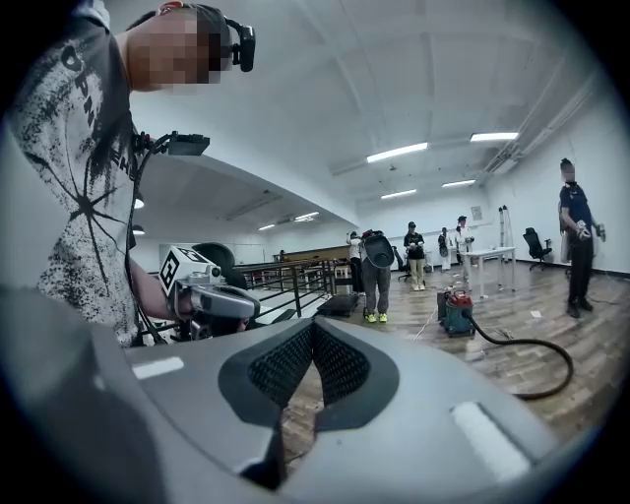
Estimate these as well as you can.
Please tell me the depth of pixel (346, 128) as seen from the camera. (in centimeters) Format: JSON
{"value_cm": 268.4}
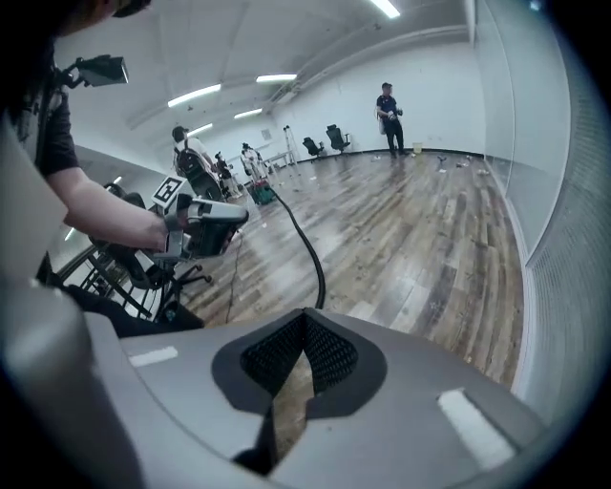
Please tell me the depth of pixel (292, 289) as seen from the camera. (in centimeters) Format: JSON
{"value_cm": 91.9}
